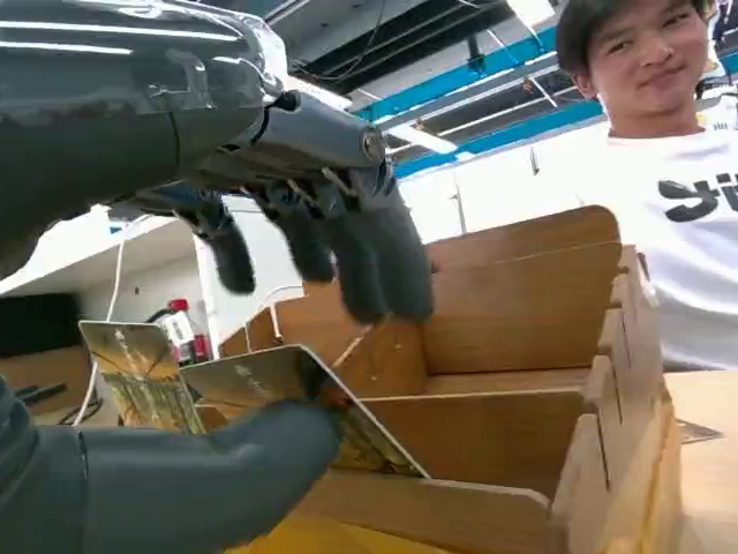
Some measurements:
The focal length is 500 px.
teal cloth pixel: not visible
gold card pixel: [270, 376]
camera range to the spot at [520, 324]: 23.2 centimetres
